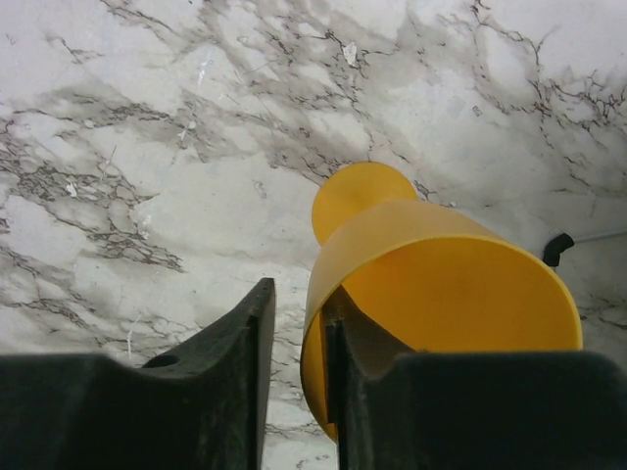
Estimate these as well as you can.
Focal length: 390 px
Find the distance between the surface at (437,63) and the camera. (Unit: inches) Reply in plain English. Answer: The surface at (437,63) sits about 9.5 inches away.
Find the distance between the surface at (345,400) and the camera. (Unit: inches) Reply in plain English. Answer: The surface at (345,400) sits about 3.2 inches away.
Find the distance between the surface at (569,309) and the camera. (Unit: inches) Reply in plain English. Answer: The surface at (569,309) sits about 4.3 inches away.
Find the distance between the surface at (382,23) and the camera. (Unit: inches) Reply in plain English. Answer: The surface at (382,23) sits about 9.2 inches away.
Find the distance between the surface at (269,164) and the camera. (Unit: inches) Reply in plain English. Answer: The surface at (269,164) sits about 10.1 inches away.
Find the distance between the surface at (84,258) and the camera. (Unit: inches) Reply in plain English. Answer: The surface at (84,258) sits about 10.8 inches away.
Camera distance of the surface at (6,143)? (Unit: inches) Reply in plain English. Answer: Roughly 9.8 inches from the viewpoint.
